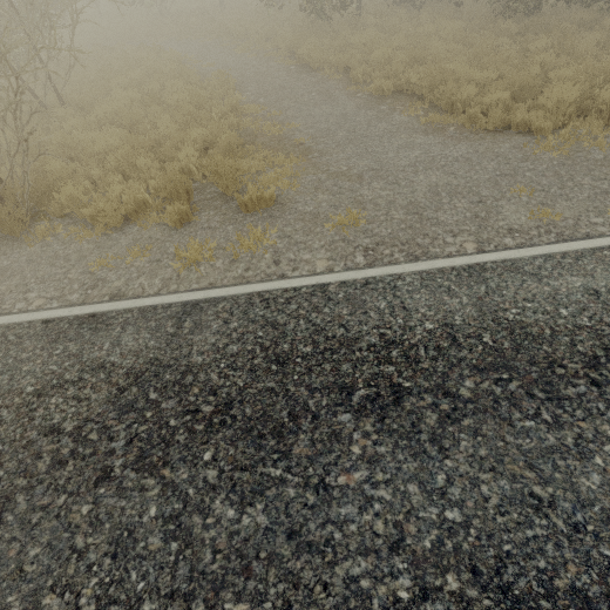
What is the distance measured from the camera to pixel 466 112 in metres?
8.11

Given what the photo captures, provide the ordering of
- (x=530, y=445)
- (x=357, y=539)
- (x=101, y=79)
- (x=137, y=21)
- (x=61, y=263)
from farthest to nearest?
(x=137, y=21) > (x=101, y=79) > (x=61, y=263) > (x=530, y=445) > (x=357, y=539)

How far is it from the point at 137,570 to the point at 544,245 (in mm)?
5272

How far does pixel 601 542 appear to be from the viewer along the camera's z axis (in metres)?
2.46

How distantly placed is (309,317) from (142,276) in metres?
2.72

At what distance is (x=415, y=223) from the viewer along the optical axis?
18.2 ft

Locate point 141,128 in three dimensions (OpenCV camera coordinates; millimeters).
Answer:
(-4354, -4711, 9767)

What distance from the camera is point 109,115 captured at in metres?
10.4

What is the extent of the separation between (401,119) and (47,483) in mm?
9414

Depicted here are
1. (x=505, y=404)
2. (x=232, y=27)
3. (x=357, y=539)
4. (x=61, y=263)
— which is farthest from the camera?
(x=232, y=27)

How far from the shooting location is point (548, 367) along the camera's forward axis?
339cm

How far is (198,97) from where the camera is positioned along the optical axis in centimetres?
990

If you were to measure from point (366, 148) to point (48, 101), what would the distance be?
39.0 ft

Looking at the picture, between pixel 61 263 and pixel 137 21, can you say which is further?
pixel 137 21

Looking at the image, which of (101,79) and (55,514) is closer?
(55,514)

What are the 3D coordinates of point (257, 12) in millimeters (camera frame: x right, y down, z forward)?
(-2596, -15970, 19800)

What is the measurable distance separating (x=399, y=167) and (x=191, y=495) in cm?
617

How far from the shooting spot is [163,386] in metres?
3.73

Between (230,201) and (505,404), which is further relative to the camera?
(230,201)

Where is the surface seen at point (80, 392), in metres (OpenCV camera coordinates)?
(-2.26, 0.87, 3.79)

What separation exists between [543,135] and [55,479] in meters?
9.12

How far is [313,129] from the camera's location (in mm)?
9055

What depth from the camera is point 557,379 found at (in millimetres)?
3297
